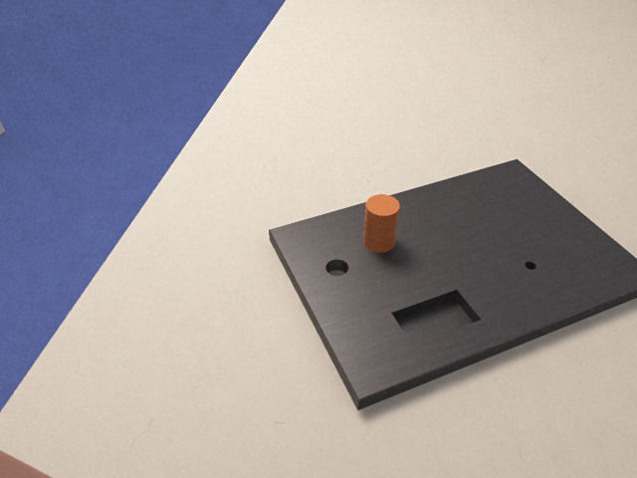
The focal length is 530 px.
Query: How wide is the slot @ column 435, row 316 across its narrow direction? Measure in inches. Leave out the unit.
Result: 0.8
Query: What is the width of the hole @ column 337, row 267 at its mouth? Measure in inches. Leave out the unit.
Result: 0.5
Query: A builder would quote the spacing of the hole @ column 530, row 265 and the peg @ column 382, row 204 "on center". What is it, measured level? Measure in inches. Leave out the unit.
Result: 3.2
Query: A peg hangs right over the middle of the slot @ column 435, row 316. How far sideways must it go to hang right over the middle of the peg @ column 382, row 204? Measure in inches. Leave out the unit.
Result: 2.3
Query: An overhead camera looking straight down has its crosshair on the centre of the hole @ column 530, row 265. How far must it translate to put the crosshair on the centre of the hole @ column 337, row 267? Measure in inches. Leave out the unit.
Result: 4.1
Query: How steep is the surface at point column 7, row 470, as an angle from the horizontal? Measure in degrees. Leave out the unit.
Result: 0
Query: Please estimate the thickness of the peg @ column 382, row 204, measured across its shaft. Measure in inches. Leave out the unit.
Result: 0.7
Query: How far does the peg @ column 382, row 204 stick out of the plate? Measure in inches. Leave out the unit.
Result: 1.1
